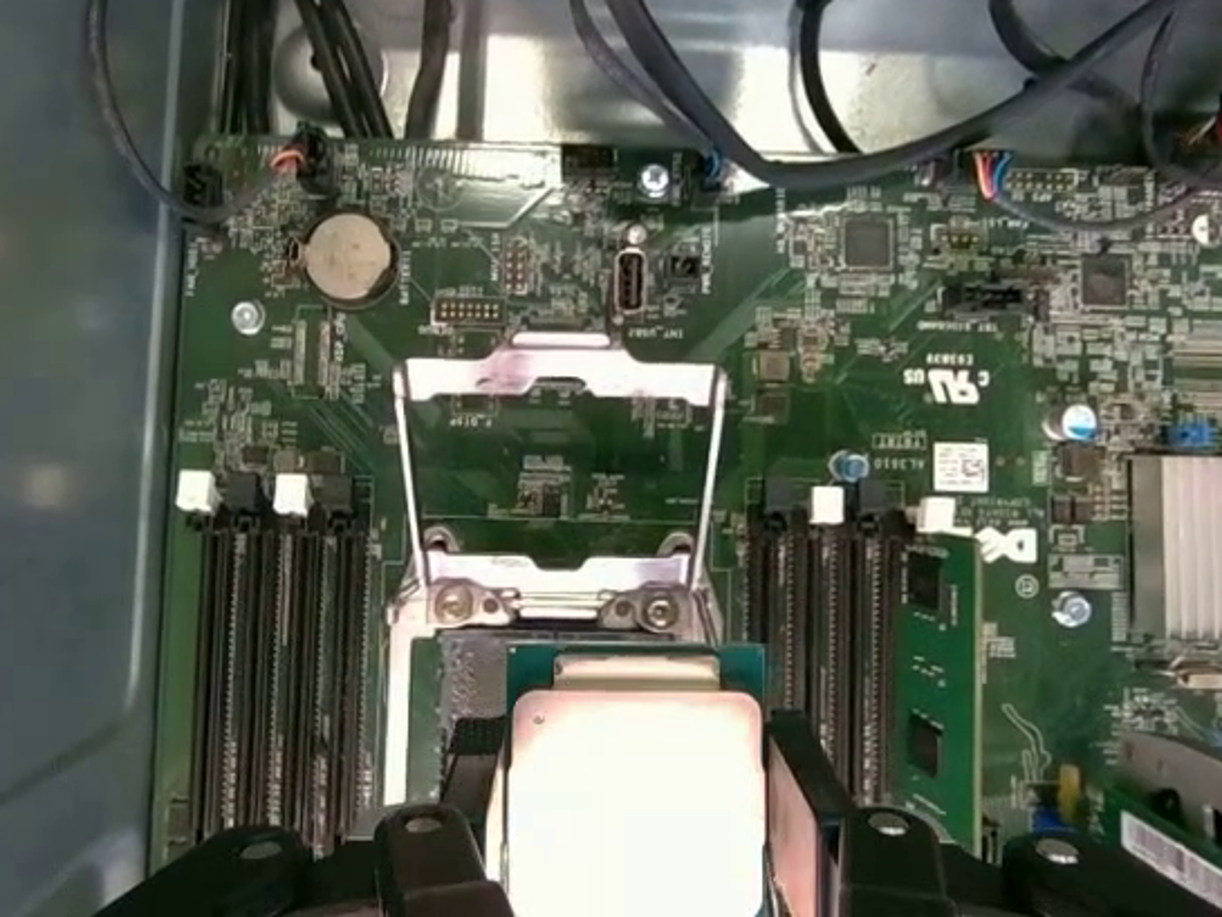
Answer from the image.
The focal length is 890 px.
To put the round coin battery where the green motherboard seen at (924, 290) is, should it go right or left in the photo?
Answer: right
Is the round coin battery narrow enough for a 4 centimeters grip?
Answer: yes
